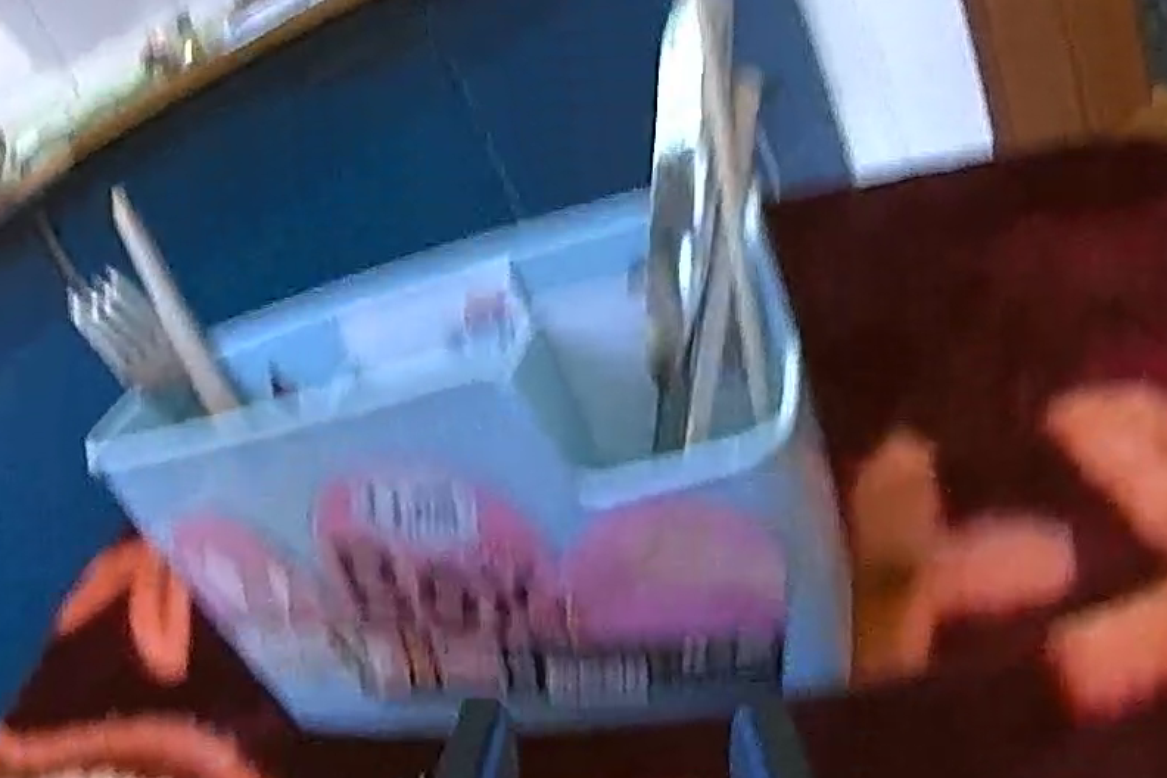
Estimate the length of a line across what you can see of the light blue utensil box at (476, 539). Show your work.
Physical span ≈ 13.1 cm
Edge pixels: (409, 261), (521, 722)
Span in pixels = √((521 - 409)² + (722 - 261)²) = 474 px
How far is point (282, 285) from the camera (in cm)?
81.6
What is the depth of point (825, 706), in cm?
21.6
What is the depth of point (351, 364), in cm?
25.6
